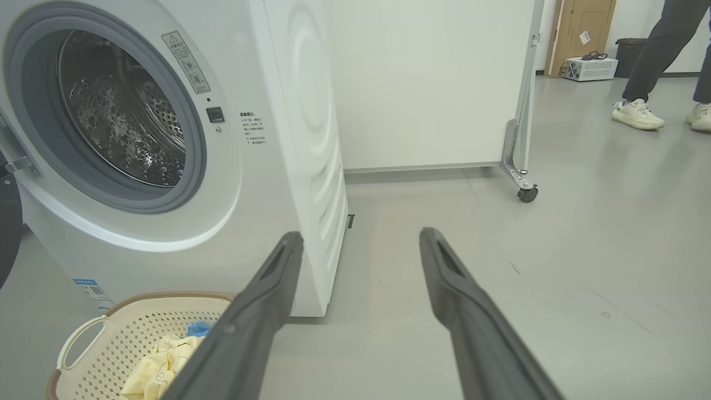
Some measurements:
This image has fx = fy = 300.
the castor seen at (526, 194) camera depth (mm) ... 978
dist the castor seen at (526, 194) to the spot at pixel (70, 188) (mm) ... 1178
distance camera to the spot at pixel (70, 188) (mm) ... 551
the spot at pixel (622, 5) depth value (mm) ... 2346
